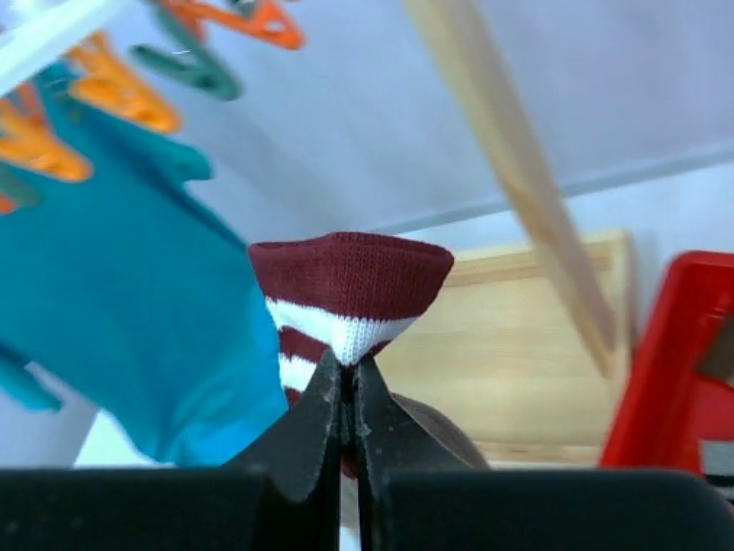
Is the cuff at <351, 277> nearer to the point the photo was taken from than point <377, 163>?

Yes.

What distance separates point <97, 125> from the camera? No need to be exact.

0.60 m.

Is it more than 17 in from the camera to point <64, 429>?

Yes.

